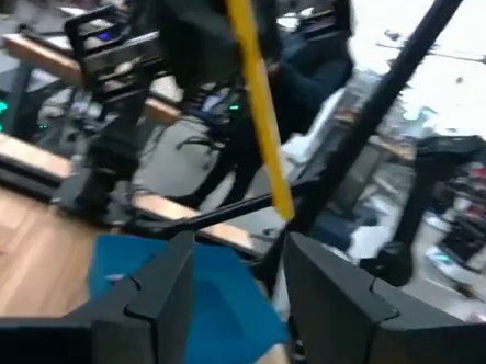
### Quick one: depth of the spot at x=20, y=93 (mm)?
1491 mm

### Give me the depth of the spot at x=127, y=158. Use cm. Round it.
58 cm

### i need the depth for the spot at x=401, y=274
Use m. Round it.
0.73 m

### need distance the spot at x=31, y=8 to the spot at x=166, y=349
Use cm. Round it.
519 cm

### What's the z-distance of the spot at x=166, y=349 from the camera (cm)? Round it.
6 cm

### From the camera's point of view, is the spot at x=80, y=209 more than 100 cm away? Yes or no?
No

